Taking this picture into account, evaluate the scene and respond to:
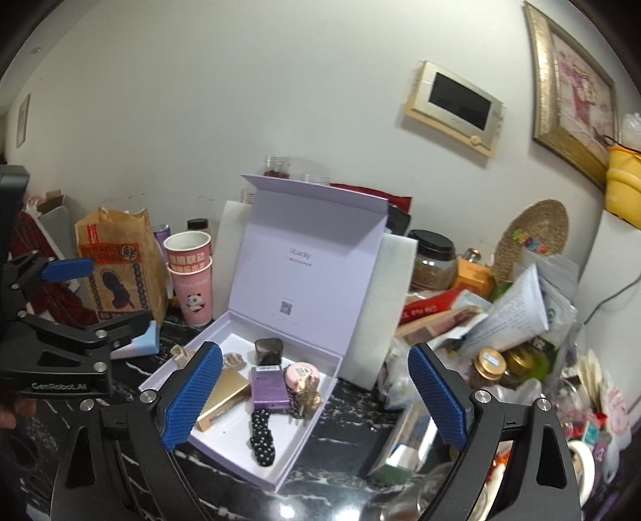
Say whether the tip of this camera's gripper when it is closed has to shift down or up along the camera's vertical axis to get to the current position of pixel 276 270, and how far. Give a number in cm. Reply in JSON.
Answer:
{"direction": "up", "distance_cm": 4.2}

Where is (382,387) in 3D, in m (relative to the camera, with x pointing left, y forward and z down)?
(-0.098, 0.326, 0.167)

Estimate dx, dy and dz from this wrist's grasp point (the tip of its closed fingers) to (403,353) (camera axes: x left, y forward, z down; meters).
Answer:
(-0.109, 0.158, 0.064)

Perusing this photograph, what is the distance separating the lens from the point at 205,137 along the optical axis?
20.69 inches

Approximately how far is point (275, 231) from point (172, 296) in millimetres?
322

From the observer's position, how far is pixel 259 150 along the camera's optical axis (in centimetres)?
52.9

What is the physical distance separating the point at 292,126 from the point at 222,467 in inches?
25.55

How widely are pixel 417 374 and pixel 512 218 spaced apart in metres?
0.647

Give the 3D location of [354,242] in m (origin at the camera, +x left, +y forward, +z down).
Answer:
(-0.056, 0.352, -0.045)

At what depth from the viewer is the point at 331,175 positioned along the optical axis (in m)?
0.535

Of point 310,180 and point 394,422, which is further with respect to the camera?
point 310,180

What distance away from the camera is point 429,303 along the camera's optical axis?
0.346 meters

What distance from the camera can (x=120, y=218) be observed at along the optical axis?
1.087 feet

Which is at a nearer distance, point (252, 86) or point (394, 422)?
point (394, 422)

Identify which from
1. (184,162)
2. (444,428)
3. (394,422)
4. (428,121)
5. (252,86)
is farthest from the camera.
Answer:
(184,162)

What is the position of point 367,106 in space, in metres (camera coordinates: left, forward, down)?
(-0.115, 0.447, -0.370)

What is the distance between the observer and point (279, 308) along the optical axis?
1.292 feet

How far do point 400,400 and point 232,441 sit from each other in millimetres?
236

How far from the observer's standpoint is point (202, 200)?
607 mm

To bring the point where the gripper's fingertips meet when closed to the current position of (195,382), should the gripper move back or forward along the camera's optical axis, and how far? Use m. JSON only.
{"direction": "back", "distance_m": 0.046}

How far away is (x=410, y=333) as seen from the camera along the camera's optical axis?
13.44 inches

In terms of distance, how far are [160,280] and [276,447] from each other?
0.382 m

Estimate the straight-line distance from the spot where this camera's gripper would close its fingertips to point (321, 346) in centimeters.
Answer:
25.9

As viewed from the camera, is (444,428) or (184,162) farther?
(184,162)

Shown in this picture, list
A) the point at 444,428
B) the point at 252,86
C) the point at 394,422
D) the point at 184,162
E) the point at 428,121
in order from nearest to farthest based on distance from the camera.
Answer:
the point at 444,428, the point at 394,422, the point at 428,121, the point at 252,86, the point at 184,162

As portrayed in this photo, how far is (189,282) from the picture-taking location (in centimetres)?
39.3

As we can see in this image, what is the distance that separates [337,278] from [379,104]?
0.405 metres
